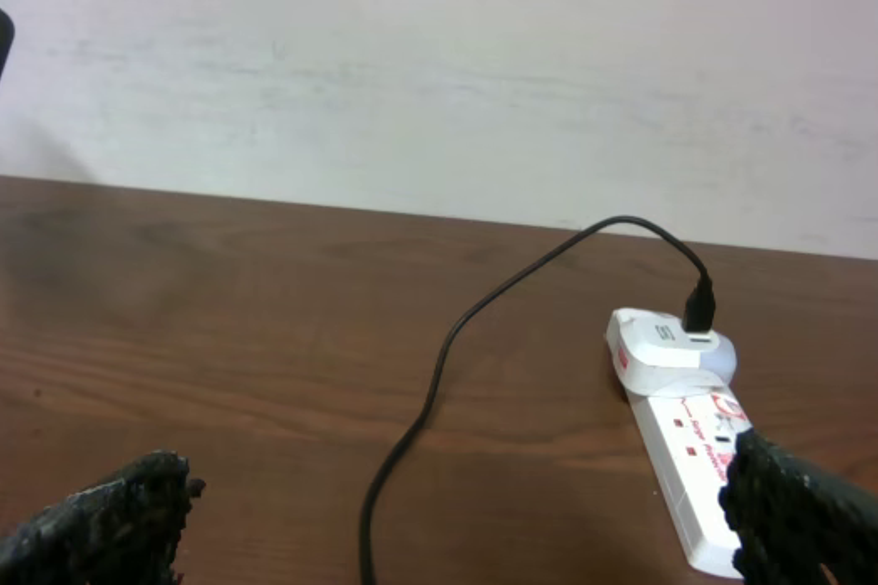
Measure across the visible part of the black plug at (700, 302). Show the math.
Actual span ≈ 4.0 cm
Endpoints: (695, 332), (706, 275)
Apparent span = √((706 − 695)² + (332 − 275)²) = 58 px
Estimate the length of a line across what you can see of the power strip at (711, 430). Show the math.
Actual span ≈ 6.1 cm
Endpoints: (649, 454), (746, 417)
Apparent span = √((746 − 649)² + (454 − 417)²) = 104 px
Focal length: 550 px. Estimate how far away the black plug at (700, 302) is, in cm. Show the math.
Distance = focal length × actual span ÷ apparent span = 550 × 4.0 ÷ 58 = 37.9 cm
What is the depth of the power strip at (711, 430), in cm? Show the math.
Distance = focal length × actual span ÷ apparent span = 550 × 6.1 ÷ 104 = 32.3 cm
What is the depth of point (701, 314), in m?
0.367
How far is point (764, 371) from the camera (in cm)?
40.7
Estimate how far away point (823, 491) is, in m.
0.073
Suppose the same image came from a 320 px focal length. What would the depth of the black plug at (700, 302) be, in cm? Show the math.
Distance = focal length × actual span ÷ apparent span = 320 × 4.0 ÷ 58 = 22.1 cm
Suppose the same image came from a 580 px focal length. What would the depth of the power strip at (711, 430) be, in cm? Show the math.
Distance = focal length × actual span ÷ apparent span = 580 × 6.1 ÷ 104 = 34.0 cm
